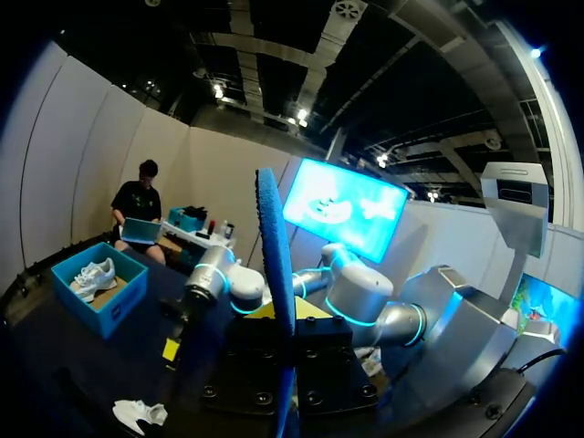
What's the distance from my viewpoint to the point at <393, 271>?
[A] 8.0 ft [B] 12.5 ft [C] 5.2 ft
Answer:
[A]
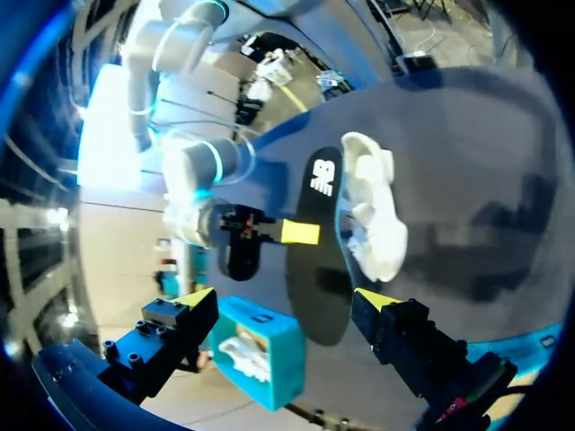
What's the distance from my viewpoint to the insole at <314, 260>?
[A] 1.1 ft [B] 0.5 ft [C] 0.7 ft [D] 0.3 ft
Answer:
[C]
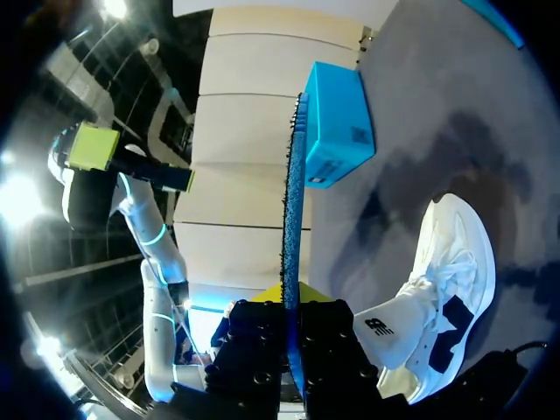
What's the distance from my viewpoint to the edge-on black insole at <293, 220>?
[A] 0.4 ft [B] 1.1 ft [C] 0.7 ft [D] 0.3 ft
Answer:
[D]
